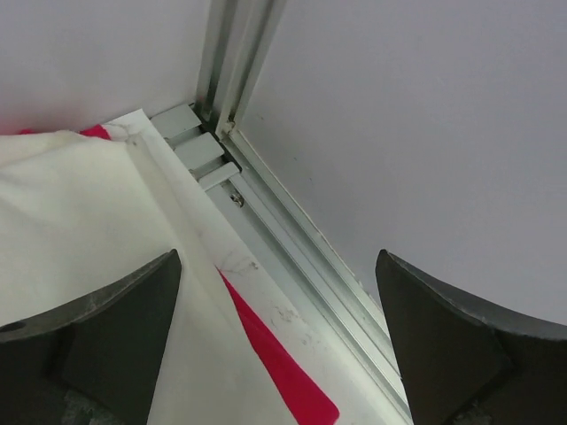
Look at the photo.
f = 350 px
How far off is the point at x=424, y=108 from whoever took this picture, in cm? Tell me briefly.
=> From the viewpoint of this photo, the point at x=424, y=108 is 16.0 centimeters away.
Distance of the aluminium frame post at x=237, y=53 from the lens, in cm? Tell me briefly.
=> The camera sees the aluminium frame post at x=237, y=53 at a depth of 21.9 centimeters.
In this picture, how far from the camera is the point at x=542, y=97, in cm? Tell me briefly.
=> The point at x=542, y=97 is at a depth of 12.5 centimeters.
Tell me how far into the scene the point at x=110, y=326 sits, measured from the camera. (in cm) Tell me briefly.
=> Along the camera's viewing axis, the point at x=110, y=326 is 8.9 centimeters out.
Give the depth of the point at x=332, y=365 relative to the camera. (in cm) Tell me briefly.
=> In this image, the depth of the point at x=332, y=365 is roughly 21.9 centimeters.
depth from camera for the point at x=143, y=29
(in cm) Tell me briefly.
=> The camera sees the point at x=143, y=29 at a depth of 18.1 centimeters.
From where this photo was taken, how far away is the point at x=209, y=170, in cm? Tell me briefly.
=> The camera is separated from the point at x=209, y=170 by 26.0 centimeters.
